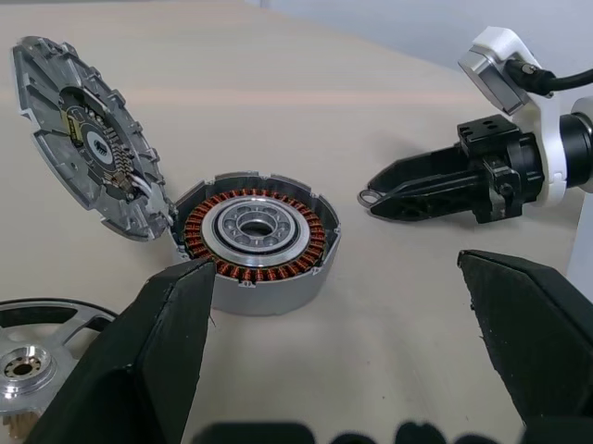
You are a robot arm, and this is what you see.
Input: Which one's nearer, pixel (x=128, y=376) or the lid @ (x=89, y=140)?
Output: Pixel (x=128, y=376) is nearer the lens.
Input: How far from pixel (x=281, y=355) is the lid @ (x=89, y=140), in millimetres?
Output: That's roughly 114 millimetres.
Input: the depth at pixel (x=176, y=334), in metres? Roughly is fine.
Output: I'd say 0.07 metres.
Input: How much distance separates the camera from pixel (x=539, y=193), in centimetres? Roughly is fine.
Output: Around 22 centimetres.
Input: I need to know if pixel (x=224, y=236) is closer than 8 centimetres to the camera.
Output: no
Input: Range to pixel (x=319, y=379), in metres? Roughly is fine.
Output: 0.15 metres, roughly.
